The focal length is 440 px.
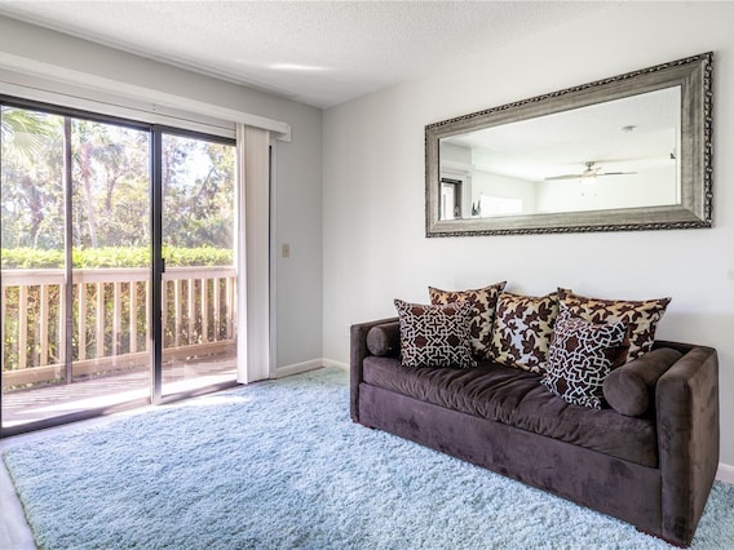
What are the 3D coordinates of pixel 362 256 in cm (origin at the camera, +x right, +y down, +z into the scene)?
(-4, -17, 397)

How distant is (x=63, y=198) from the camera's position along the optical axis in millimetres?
2844

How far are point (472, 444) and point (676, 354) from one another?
1.06 meters

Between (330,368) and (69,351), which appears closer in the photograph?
(69,351)

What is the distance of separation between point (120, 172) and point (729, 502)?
13.0 feet

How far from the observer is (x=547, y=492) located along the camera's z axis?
2011 mm

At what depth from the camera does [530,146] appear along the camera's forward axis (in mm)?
2887

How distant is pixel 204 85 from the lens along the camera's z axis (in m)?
3.42

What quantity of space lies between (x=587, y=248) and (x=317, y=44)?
2.17 m

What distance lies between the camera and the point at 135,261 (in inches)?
124

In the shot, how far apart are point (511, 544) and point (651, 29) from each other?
2645mm

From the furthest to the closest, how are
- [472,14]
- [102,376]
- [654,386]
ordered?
[102,376], [472,14], [654,386]

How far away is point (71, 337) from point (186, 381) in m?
0.91

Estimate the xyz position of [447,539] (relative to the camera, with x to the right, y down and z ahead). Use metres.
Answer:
(0.31, 1.02, 1.70)

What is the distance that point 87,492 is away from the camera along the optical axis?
1983 millimetres

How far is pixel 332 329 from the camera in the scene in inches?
169

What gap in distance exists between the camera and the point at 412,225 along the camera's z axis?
11.8ft

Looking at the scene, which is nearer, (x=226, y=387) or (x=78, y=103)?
(x=78, y=103)

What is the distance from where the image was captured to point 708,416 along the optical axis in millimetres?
1904

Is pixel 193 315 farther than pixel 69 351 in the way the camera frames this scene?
Yes

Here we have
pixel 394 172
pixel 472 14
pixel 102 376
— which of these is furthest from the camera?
pixel 394 172

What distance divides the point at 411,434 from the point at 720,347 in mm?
1636

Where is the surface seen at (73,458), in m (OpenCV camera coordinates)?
(-1.57, 0.99, 2.31)
